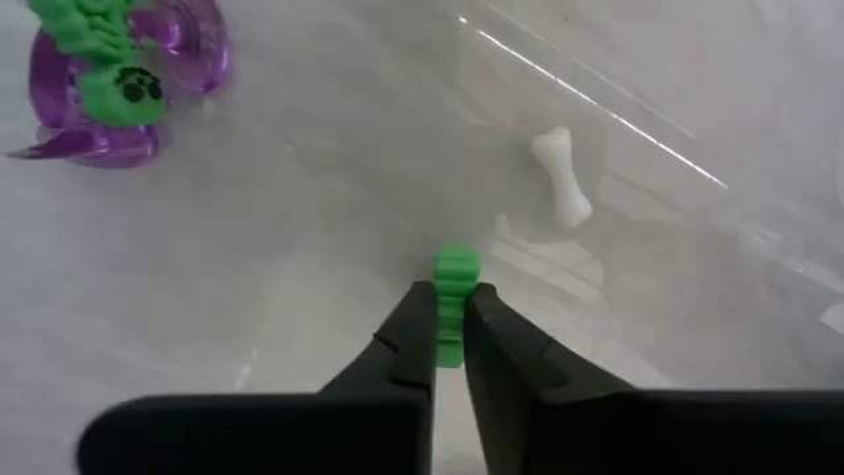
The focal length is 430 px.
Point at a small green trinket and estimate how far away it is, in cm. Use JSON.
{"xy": [454, 280], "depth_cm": 10.5}
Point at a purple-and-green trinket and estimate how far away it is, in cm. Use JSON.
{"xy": [111, 66], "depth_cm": 7.8}
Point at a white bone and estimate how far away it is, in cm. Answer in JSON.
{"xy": [561, 170], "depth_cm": 10.7}
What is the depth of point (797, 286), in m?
0.126
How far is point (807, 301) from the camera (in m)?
0.128
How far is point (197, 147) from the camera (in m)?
0.099
